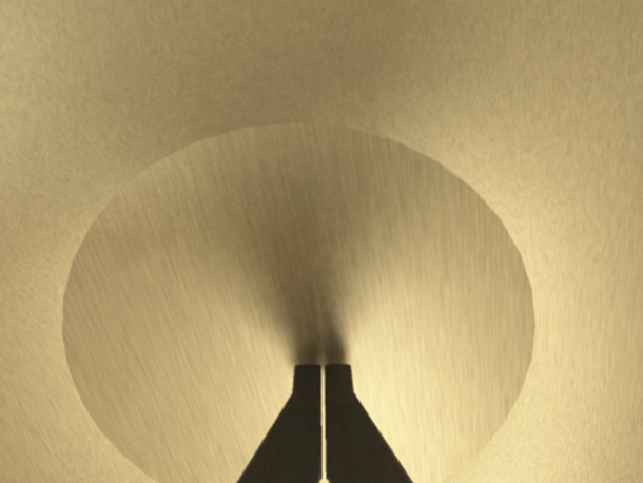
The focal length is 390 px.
Measured from the camera, the plate located at (324,230) is 4.5 inches away.
Depth-wise, of the spot at (461,440) and the spot at (405,268), the nearer is the spot at (405,268).
Measured from the camera, the closer of the spot at (408,225) and the spot at (420,404) is the spot at (408,225).
The spot at (292,269) has a depth from the camera of 4.7 inches.
A straight line from the spot at (292,269) to the plate located at (324,230) would be 0.6 inches long.
